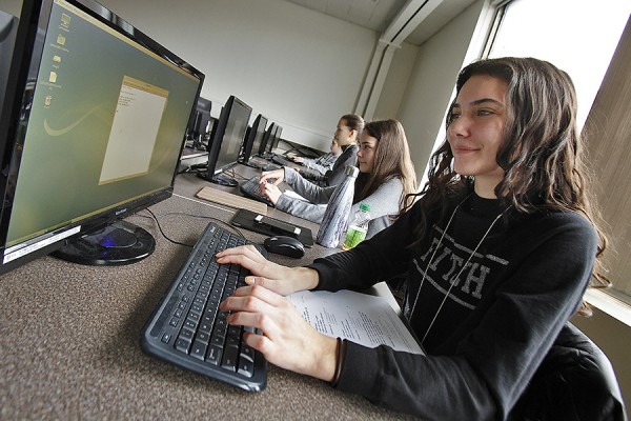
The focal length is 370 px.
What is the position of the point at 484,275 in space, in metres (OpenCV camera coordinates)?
(0.36, 0.14, 0.78)

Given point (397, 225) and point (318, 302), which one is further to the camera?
point (397, 225)

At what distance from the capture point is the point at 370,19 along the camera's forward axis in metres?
5.02

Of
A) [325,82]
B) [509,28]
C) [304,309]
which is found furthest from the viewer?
[325,82]

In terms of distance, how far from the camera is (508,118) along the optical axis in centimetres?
79

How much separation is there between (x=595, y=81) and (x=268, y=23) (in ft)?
14.9

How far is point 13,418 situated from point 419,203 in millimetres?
971

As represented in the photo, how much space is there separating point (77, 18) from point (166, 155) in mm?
469

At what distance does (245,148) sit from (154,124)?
2.12 meters

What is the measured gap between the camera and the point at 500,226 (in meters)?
0.81

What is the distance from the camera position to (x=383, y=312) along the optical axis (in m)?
0.78

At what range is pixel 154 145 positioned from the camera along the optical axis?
0.79m

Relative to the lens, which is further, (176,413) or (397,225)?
(397,225)

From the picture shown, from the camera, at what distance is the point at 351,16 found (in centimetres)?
507

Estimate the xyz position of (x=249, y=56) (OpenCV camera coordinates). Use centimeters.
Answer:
(-96, -224, 539)

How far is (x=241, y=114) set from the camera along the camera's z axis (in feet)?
6.15

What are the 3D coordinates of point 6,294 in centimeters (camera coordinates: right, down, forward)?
(-41, 11, 49)

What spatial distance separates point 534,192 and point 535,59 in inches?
11.8

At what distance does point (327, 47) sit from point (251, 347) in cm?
550

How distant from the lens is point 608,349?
129 cm

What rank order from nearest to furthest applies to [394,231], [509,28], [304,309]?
[304,309] < [394,231] < [509,28]

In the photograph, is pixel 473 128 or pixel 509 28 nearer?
pixel 473 128

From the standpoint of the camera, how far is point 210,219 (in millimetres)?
1124
